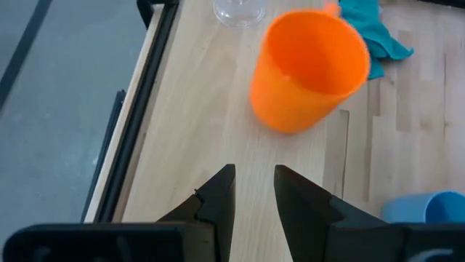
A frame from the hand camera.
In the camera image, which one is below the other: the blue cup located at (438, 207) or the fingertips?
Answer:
The blue cup located at (438, 207).
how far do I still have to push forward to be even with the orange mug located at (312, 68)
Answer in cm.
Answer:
14.5 cm.
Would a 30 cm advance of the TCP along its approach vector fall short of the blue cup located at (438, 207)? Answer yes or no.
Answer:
No.
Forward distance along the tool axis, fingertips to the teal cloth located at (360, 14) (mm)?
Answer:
375 mm.
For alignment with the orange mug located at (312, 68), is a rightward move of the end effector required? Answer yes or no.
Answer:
Yes.
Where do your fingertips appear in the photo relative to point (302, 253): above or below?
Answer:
Above.
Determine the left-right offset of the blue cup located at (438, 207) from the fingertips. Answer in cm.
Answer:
Right: 29.2 cm.
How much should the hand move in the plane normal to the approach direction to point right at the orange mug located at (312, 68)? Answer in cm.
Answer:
Right: 6.7 cm, then up: 3.6 cm.
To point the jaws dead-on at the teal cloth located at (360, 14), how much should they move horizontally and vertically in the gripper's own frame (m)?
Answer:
Right: 0.217 m, then up: 0.113 m.
